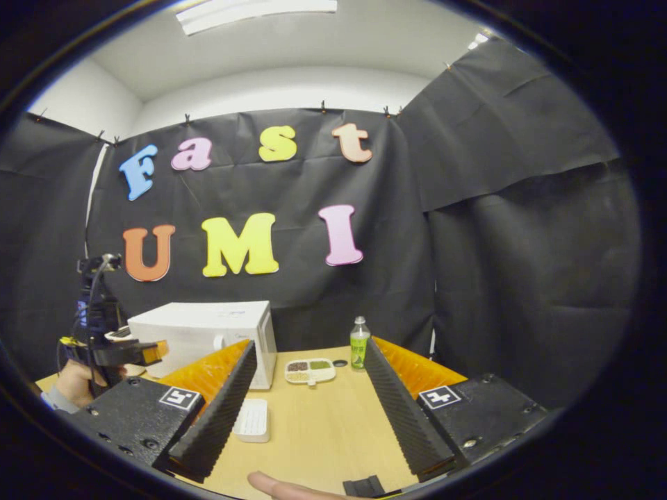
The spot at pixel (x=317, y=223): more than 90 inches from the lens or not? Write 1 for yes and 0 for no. 0
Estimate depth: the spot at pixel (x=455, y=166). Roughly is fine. approx. 31 inches
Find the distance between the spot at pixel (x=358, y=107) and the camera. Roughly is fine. approx. 45 inches
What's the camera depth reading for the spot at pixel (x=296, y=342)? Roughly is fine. approx. 36 inches
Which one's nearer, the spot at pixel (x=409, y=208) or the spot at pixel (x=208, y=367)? the spot at pixel (x=208, y=367)
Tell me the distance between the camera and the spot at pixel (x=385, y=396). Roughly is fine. approx. 4 inches
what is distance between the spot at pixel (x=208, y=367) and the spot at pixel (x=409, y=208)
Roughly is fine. approx. 44 inches
